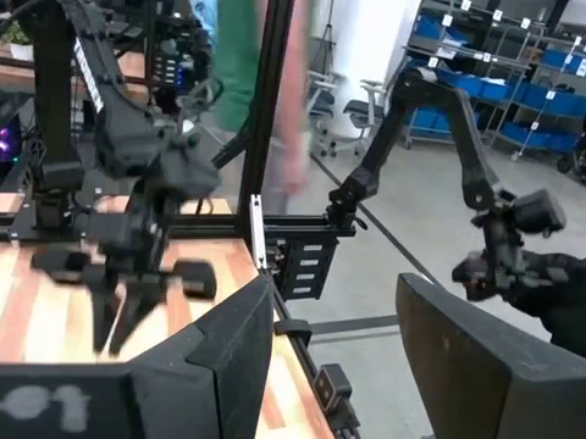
I need to know if the surface at (277, 306) is closer than 0.39 meters to the camera. -> no
I need to know if the surface at (33, 318) is closer than 1 meter to the camera. -> yes
I need to know if the surface at (383, 184) is closer than 2 meters to the camera. -> no
I need to know if the surface at (453, 314) is closer than 0.18 meters to the camera. -> yes
I need to know if the surface at (540, 38) is closer than 2 meters to the camera. -> no
I need to know if the surface at (436, 206) is closer than 6 meters to the camera. -> yes
Checking: how far is the surface at (453, 314) from the surface at (277, 306)? Tell me briefly. -> They're about 0.64 meters apart.
